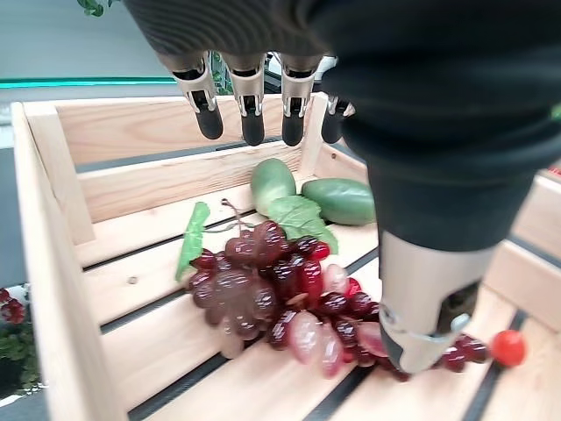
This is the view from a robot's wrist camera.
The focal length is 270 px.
Which lies at a shorter distance from the camera: the spot at (200, 294) or the spot at (130, 197)?
A: the spot at (200, 294) B: the spot at (130, 197)
-> A
the depth at the spot at (407, 298)?
A: 44cm B: 10cm C: 21cm D: 5cm
-> B
What's the z-distance of the spot at (151, 408) from the camera?
A: 9cm B: 19cm
-> B
The spot at (198, 152) to the spot at (151, 408), how far?
A: 28cm B: 42cm
-> A
nearer the camera? the spot at (308, 86) or the spot at (226, 222)
A: the spot at (226, 222) B: the spot at (308, 86)
-> B
please estimate depth for the spot at (198, 152)
A: 73cm B: 36cm
-> B
Distance, the spot at (130, 197) to the spot at (308, 86)?
A: 54cm B: 27cm
-> B
